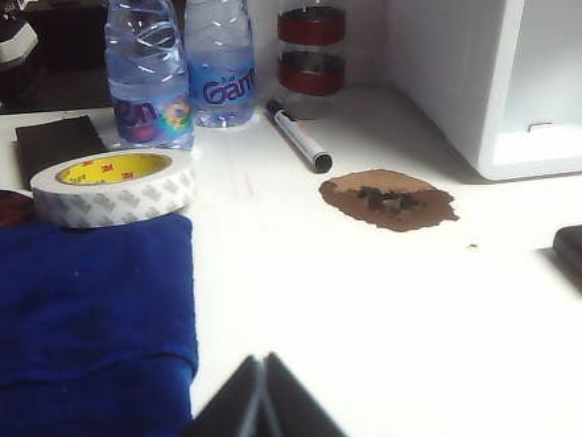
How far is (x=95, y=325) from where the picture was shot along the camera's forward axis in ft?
1.076

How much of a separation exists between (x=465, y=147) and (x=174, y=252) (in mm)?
255

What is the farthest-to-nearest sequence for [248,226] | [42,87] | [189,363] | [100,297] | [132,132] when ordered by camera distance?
[42,87], [132,132], [248,226], [100,297], [189,363]

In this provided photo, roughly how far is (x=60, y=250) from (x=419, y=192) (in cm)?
26.9

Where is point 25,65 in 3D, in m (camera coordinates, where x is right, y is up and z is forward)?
(-1.147, 0.663, 2.550)

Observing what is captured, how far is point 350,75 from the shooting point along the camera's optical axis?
2.226ft

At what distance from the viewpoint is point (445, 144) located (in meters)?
0.547

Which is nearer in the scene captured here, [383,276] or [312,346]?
[312,346]

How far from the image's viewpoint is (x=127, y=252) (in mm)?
383

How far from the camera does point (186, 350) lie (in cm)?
31.3

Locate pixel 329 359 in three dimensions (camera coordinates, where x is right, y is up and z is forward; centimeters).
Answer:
(2.1, -7.6, 32.4)

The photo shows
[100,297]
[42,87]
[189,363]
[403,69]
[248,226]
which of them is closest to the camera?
[189,363]

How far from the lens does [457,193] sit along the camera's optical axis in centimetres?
46.9

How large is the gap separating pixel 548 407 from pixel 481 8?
28.4 cm

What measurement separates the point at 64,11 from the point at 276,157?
2682mm

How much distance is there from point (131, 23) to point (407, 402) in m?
0.367

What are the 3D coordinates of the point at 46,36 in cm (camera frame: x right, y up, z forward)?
(-117.5, 87.7, 284.5)

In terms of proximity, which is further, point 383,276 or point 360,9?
point 360,9

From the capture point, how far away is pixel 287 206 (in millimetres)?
462

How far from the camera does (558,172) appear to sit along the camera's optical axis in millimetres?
479

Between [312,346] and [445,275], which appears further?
[445,275]

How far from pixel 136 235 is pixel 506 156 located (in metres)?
0.289

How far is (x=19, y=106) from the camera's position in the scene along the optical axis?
2446 mm
